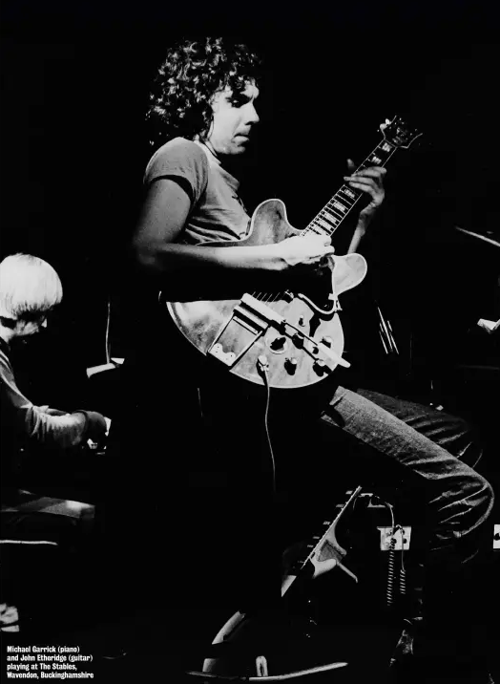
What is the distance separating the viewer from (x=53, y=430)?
2.97 m

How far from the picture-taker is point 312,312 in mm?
2979

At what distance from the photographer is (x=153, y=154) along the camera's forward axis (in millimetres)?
3022

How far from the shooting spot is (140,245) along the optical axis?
280cm

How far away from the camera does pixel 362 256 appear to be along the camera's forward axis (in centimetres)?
307

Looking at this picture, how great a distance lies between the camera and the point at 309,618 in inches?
122

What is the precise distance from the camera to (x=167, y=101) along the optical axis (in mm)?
3051

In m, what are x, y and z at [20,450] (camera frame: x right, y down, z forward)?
(-0.96, 0.45, 2.95)

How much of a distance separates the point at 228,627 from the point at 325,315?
4.55ft

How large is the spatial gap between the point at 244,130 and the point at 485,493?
1831 millimetres

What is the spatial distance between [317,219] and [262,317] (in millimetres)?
504

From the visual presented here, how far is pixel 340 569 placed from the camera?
10.0 ft

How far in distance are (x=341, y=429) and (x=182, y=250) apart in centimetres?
96

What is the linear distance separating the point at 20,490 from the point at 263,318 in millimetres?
1251

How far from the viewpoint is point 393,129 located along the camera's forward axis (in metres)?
3.19

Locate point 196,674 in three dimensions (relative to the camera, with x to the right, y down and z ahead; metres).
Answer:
(-0.23, 1.39, 2.96)

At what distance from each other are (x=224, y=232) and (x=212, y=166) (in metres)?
0.29

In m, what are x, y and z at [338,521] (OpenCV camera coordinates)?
(0.38, 0.77, 3.04)
